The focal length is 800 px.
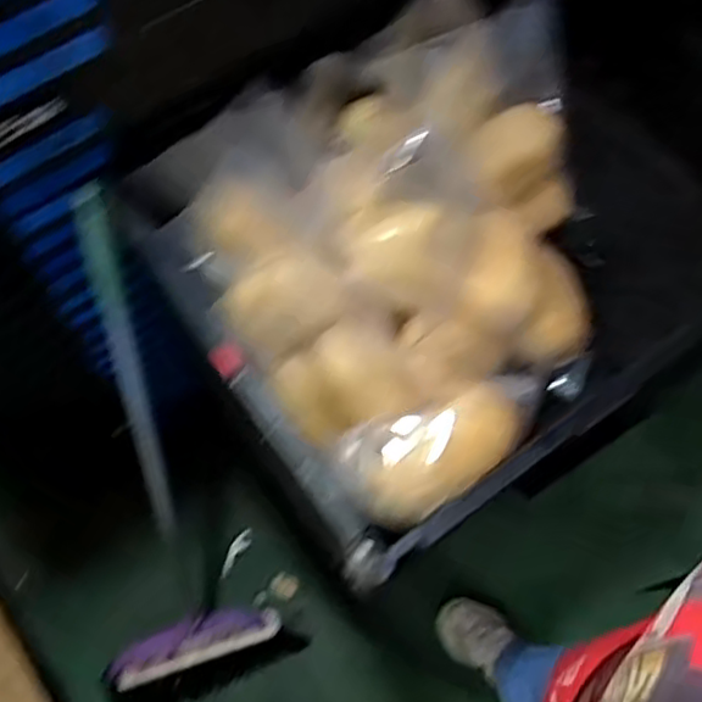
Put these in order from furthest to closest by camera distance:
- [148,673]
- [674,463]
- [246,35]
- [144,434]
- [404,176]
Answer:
[674,463] → [148,673] → [246,35] → [144,434] → [404,176]

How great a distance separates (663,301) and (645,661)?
0.56 m

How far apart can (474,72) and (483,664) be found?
0.86 meters

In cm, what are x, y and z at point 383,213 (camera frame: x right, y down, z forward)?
(2.8, -12.1, 70.0)

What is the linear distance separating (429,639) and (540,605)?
183 millimetres

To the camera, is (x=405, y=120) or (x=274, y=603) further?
(x=274, y=603)

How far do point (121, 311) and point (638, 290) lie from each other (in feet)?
1.72

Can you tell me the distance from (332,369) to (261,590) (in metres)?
0.72

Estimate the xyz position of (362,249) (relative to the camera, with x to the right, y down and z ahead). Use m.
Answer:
(0.010, -0.090, 0.706)

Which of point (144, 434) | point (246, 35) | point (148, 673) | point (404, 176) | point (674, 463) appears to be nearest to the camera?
point (404, 176)

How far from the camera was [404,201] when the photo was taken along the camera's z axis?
698 millimetres

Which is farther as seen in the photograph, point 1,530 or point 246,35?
point 1,530

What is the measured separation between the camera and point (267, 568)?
1306mm

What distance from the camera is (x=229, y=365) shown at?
0.61 metres

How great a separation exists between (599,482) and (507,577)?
8.05 inches

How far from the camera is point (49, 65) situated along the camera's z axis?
1.757 feet

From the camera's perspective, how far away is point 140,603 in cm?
118.4

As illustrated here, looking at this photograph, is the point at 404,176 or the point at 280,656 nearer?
the point at 404,176

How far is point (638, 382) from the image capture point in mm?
831

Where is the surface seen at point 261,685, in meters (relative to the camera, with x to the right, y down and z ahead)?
(-0.135, 0.501, 1.212)

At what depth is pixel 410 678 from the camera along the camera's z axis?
1.21 meters

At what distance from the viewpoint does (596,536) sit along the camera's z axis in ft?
4.17

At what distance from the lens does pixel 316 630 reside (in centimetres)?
122.0
